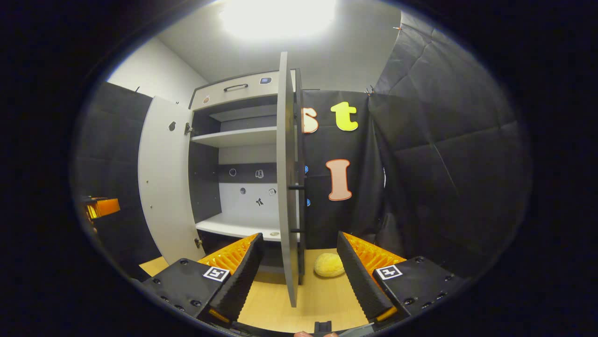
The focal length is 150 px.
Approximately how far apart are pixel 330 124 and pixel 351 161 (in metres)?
0.33

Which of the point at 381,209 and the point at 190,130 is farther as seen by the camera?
the point at 381,209

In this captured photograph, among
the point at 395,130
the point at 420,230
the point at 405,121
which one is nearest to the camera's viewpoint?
the point at 420,230

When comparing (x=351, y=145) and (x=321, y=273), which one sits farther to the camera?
(x=351, y=145)

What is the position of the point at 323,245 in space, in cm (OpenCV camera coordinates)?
(17.0, 60.6, 97.0)

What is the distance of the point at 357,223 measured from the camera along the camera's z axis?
98.9 cm

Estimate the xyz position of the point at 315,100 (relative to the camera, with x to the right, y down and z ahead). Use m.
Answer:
(0.116, -0.632, 1.044)

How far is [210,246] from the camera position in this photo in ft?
1.90

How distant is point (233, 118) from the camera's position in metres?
0.69

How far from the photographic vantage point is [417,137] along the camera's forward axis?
0.47m

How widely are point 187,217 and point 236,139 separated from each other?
451 millimetres

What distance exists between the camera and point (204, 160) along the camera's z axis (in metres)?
0.63

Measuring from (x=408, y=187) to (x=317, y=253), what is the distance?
2.405 ft

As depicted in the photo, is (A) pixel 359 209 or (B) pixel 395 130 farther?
(A) pixel 359 209

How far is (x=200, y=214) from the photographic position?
0.57 metres

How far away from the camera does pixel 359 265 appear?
7.9 centimetres

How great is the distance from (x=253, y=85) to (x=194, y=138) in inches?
14.23

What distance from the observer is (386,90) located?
2.223 feet

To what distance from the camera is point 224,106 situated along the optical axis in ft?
1.74

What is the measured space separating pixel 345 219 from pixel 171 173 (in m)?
1.07

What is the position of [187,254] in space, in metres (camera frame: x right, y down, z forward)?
(-0.505, 0.418, 0.424)

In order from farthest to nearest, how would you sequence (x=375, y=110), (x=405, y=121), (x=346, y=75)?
1. (x=346, y=75)
2. (x=375, y=110)
3. (x=405, y=121)

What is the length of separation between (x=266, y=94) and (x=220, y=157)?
18.72 inches
